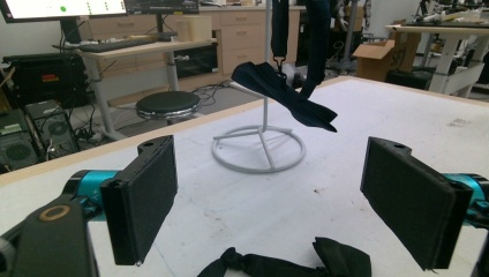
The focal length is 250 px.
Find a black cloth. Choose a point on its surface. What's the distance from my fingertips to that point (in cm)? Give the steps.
Where the fingertips would meet: pixel (266, 154), depth: about 11.4 cm
Black cloth: pixel (257, 77), depth: about 23.3 cm
Ahead = object depth - fingertip depth = 23.3 - 11.4 = 11.9 cm
Right of the fingertips: about 0.2 cm
Down from the fingertips: about -6.4 cm
Total distance = sqrt(ahead^2 + right^2 + down^2) = sqrt(11.9^2 + 0.2^2 + (-6.4)^2) = 13.5 cm
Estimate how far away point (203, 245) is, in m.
0.220
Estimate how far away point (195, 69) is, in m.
2.854
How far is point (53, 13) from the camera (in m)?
1.265
